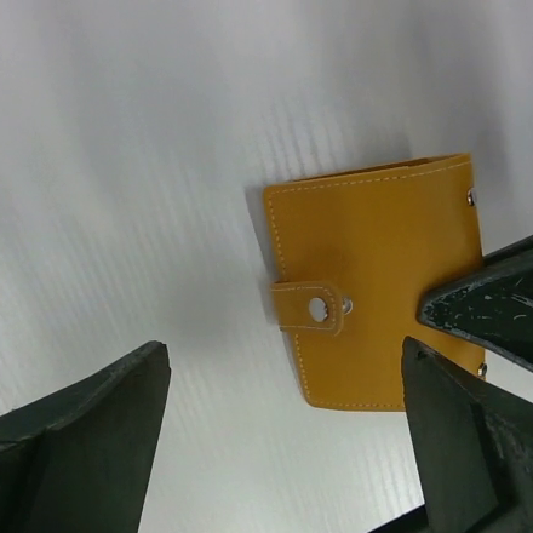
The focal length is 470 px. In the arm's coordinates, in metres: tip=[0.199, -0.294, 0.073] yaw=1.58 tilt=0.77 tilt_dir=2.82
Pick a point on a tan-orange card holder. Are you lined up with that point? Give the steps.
Tan-orange card holder: pixel (364, 239)
Where the gripper would land if lowered straight down: (243, 315)
Error right in the image ≈ 0.041 m
Error up in the image ≈ 0.033 m
Image right, in the arm's axes = (cos(yaw), sin(yaw)) = (cos(1.58), sin(1.58)) = (-0.009, 1.000)
Image up, in the arm's axes = (-sin(yaw), cos(yaw)) = (-1.000, -0.009)
Move = error right × image right + error up × image up = 0.041 × (-0.009, 1.000) + 0.033 × (-1.000, -0.009) = (-0.033, 0.041) m
New position = tip + move = (0.199, -0.294) + (-0.033, 0.041) = (0.166, -0.253) m
Length of the move = √((-0.033)² + 0.041²) = 0.053 m
Lined up (within 0.02 m)? 0.053 ≥ 0.02, so no
